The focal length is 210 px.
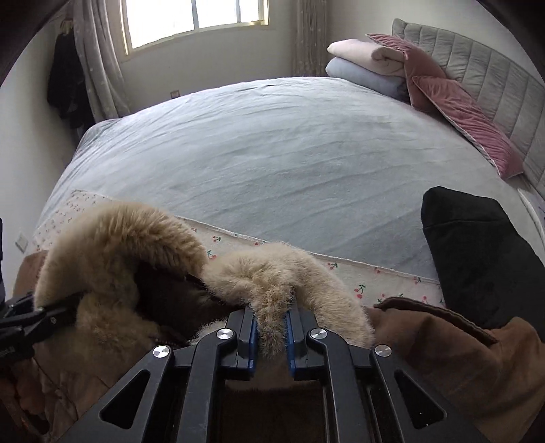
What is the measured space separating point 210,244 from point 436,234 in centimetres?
27.0

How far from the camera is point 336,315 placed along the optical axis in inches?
4.28

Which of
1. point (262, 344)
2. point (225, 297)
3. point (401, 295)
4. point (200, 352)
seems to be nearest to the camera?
point (200, 352)

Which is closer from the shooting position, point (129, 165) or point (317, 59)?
point (129, 165)

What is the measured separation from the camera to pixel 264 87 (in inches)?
29.58

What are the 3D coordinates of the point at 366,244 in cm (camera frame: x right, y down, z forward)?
(11.2, 0.8, 23.9)

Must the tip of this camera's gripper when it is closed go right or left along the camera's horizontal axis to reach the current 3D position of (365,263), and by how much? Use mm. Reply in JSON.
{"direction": "right", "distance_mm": 104}

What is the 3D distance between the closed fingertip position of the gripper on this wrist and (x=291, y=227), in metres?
0.14

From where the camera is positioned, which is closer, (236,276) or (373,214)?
(236,276)

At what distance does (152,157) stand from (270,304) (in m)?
0.45

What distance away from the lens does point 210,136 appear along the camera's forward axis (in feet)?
1.41

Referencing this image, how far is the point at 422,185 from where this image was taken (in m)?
0.32

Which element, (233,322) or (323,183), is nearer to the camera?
(233,322)

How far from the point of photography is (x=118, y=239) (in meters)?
0.13

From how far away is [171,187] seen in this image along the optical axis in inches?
12.47

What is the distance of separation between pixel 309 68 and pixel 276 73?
12.19 inches

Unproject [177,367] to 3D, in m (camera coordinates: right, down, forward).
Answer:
(-0.036, 0.049, 0.062)

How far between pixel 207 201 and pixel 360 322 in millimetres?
253

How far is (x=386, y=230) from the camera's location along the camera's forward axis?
0.25 m

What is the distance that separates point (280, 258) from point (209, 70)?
185.2cm

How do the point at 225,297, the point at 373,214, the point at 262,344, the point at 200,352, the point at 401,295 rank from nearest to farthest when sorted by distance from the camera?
the point at 200,352 < the point at 262,344 < the point at 225,297 < the point at 401,295 < the point at 373,214

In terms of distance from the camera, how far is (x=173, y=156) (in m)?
0.38

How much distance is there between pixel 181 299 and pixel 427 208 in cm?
27.4

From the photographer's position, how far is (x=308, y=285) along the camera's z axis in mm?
120

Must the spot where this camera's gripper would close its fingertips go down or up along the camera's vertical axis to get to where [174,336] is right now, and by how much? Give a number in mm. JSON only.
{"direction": "down", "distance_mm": 42}

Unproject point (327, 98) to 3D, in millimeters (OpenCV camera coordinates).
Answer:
(199, -517, 642)

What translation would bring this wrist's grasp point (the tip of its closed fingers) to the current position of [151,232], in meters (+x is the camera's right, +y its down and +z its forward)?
(-0.087, -0.040, 0.001)
